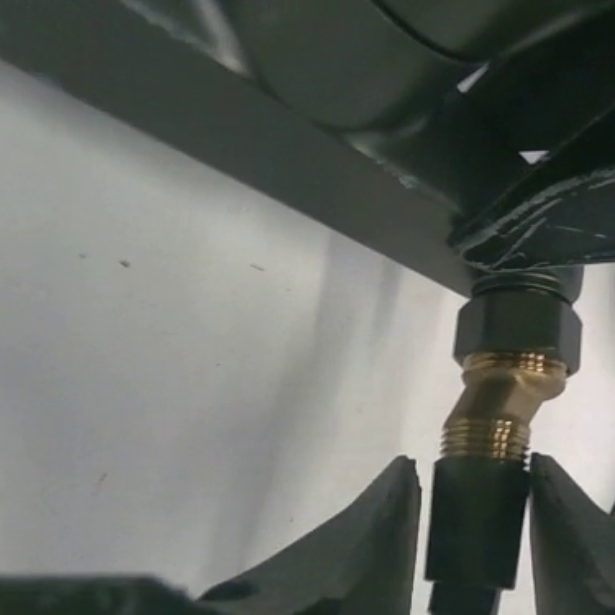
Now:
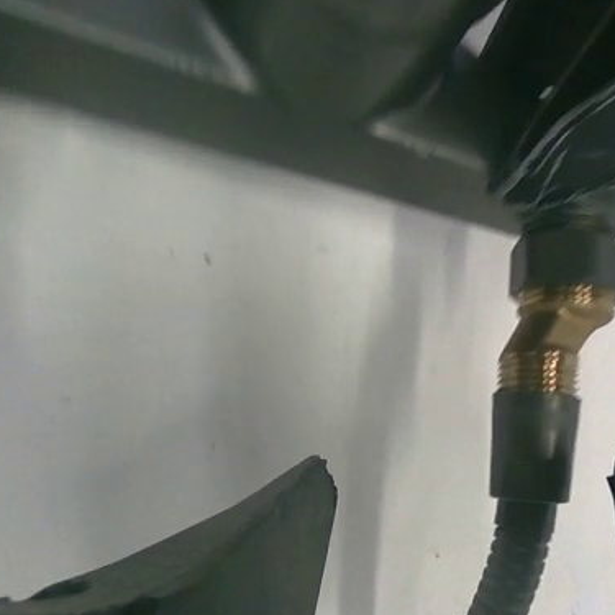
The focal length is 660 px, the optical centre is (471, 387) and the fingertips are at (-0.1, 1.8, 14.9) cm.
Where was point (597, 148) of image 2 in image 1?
[574, 224]
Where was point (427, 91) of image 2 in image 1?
[411, 124]
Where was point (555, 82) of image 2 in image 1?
[550, 148]
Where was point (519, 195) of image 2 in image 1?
[480, 254]
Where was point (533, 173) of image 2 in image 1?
[505, 234]
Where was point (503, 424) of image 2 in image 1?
[449, 497]
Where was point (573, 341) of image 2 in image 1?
[525, 412]
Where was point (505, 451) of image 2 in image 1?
[450, 528]
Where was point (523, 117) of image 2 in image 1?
[507, 175]
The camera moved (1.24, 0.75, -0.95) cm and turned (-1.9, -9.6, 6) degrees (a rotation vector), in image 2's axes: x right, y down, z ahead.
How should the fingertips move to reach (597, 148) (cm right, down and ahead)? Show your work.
In image 1: (574, 224)
Lens distortion: small
Corrected for the turn = (574, 224) rotated by (1.9, 9.6, -6) degrees = (673, 177)
Disparity in x = 673 − 597 = 76 px
Pixels from centre = 673 − 471 = 202 px
Depth = (focal length × move right − pixels from centre × move ahead) / disparity = (660 × 1.24 − 202 × (-0.95)) / 76 = (818.4 − (-191.9)) / 76 = 1010.3 / 76 = 13.3 cm
Right of the camera = (x − centre x) × depth / focal length = (597 − 471) × 13.3 / 660 = 2.5 cm
Down from the camera = (y − centre y) × depth / focal length = (148 − 387) × 13.3 / 660 = -4.8 cm
From the fingertips = (right, down, depth) − fingertips = (2.5, -4.8, 13.3) − (-0.1, 1.8, 14.9) = (2.6, -6.6, -1.6) cm
Would closing now pinch that exact spot? no
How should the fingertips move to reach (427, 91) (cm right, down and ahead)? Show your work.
In image 1: (411, 124)
Lens distortion: small
Corrected for the turn = (411, 124) rotated by (1.9, 9.6, -6) degrees = (493, 102)
Disparity in x = 493 − 427 = 66 px
Pixels from centre = 493 − 471 = 22 px
Depth = (focal length × move right − pixels from centre × move ahead) / disparity = (660 × 1.24 − 22 × (-0.95)) / 66 = (818.4 − (-20.9)) / 66 = 839.3 / 66 = 12.7 cm
Right of the camera = (x − centre x) × depth / focal length = (427 − 471) × 12.7 / 660 = -0.8 cm
Down from the camera = (y − centre y) × depth / focal length = (91 − 387) × 12.7 / 660 = -5.7 cm
From the fingertips = (right, down, depth) − fingertips = (-0.8, -5.7, 12.7) − (-0.1, 1.8, 14.9) = (-0.7, -7.5, -2.2) cm
Would closing now pinch that exact spot? no
